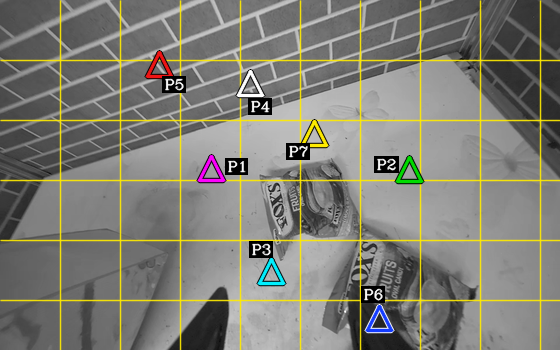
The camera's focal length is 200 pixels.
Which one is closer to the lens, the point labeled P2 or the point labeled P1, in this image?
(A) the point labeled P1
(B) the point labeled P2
B
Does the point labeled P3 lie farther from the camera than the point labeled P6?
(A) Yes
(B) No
A
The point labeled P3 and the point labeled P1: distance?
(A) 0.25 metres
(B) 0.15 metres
A
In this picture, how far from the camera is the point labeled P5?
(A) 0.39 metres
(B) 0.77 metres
A
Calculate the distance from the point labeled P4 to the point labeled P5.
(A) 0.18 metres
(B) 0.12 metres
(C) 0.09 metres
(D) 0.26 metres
A
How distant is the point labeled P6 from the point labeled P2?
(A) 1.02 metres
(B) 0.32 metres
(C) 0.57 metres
B
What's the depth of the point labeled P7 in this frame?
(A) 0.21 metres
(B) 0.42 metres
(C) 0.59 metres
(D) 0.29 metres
B
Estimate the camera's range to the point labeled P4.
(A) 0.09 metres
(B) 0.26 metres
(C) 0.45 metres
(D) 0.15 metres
C
